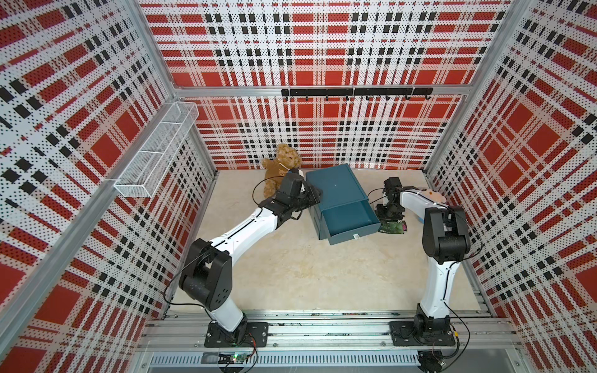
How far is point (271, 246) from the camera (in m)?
0.96
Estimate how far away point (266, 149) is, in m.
1.20
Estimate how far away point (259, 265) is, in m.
0.90
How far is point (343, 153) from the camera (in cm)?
123.2
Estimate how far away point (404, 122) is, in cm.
106.7
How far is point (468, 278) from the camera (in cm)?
88.8
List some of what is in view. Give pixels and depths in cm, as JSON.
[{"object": "teal drawer cabinet", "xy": [344, 209], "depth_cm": 81.1}, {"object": "pink plush doll blue body", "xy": [437, 198], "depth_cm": 104.3}, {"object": "aluminium base rail", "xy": [358, 341], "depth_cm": 74.1}, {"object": "brown teddy bear", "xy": [287, 158], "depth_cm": 111.7}]
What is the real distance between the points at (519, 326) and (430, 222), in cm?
54.9
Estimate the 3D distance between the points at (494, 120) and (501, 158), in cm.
15.0
